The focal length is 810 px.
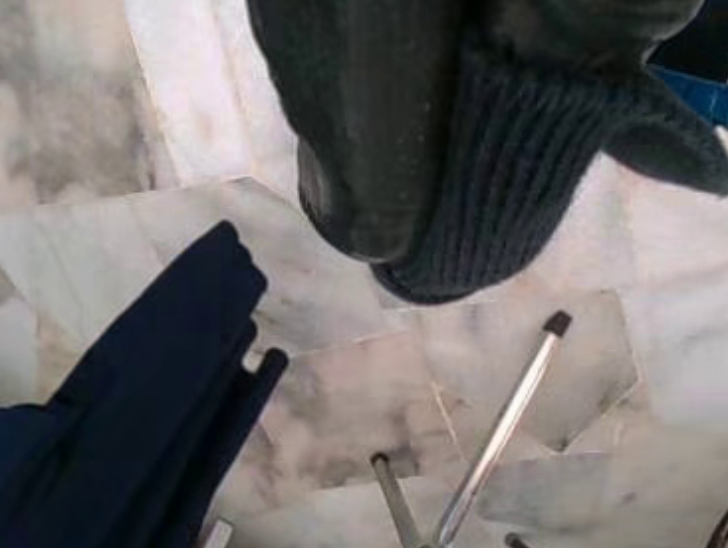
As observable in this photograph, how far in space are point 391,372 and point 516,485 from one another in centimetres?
28.2

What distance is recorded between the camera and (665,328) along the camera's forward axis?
3.418 feet

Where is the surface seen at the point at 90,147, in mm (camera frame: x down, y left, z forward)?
(-159, 345, 1044)

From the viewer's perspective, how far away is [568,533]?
1.240m

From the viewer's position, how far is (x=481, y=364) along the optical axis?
45.67 inches

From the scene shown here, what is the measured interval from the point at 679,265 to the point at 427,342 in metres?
0.368

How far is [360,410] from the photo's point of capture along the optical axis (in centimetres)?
127.9

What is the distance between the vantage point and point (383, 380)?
1230mm

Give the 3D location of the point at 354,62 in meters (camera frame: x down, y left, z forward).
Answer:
(-0.022, 0.001, 0.083)

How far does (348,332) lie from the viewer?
3.843 ft

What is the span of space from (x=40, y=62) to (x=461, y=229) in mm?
1015

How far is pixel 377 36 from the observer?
0.270ft

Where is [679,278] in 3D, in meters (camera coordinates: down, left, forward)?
(0.006, -0.400, 0.987)

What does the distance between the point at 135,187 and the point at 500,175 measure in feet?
3.419

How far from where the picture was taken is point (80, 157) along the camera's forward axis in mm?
1056

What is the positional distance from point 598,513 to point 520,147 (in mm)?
1310

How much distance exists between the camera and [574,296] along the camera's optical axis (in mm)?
1046

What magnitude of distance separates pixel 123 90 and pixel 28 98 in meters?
0.134
